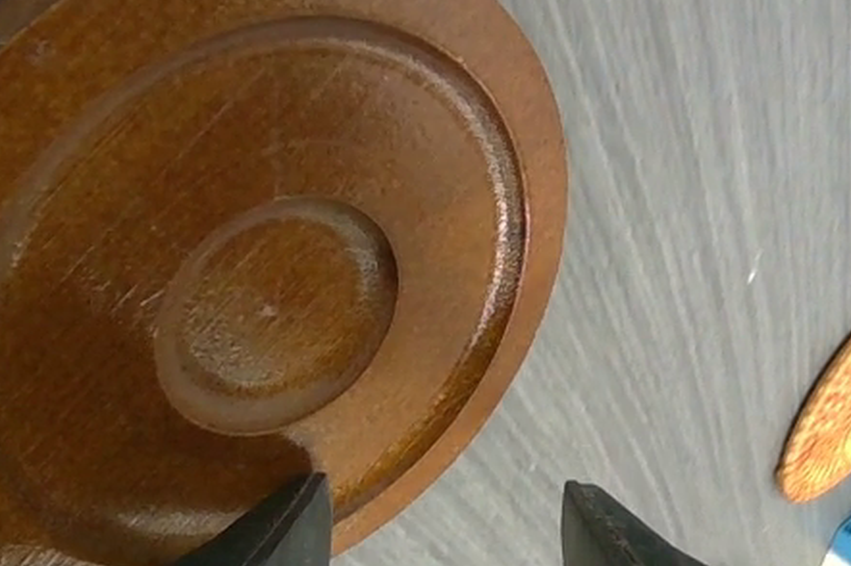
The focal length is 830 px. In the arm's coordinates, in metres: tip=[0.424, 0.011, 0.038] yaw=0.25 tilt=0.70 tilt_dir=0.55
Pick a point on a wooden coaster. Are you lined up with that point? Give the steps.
Wooden coaster: pixel (208, 235)
Spot straight below the gripper: (391, 446)
Error right in the picture ≈ -0.027 m
Error up in the picture ≈ 0.054 m
Picture right, in the arm's axes = (cos(yaw), sin(yaw)) = (cos(0.25), sin(0.25)) = (0.969, 0.247)
Picture up, in the arm's axes = (-sin(yaw), cos(yaw)) = (-0.247, 0.969)
Move = error right × picture right + error up × picture up = -0.027 × (0.969, 0.247) + 0.054 × (-0.247, 0.969) = (-0.040, 0.046) m
Goal = tip + move = (0.424, 0.011) + (-0.040, 0.046) = (0.384, 0.057) m
Length of the move = √((-0.040)² + 0.046²) = 0.061 m
Lined up (within 0.02 m)? 0.061 ≥ 0.02, so no
